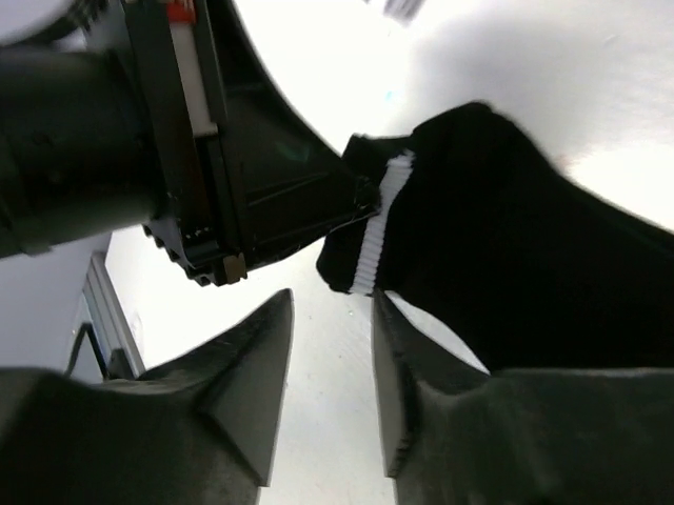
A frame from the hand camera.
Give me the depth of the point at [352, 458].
8.9 inches

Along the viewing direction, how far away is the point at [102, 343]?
21.4 inches

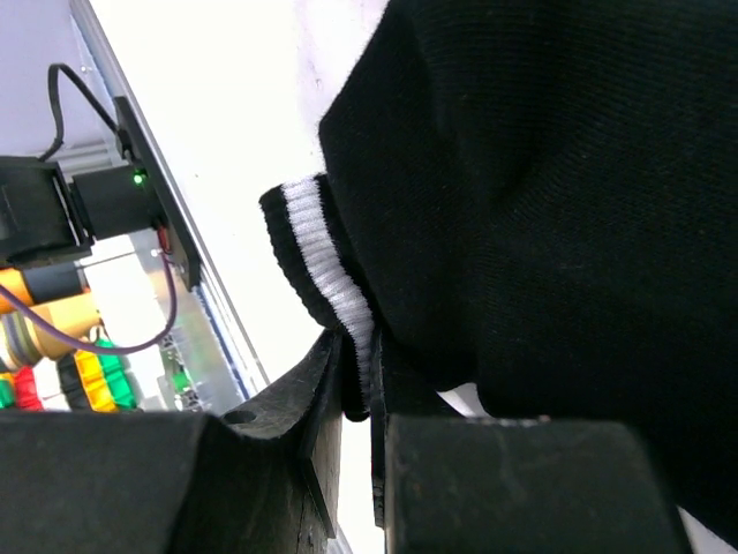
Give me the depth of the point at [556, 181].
3.0 inches

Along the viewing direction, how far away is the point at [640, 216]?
2.7 inches

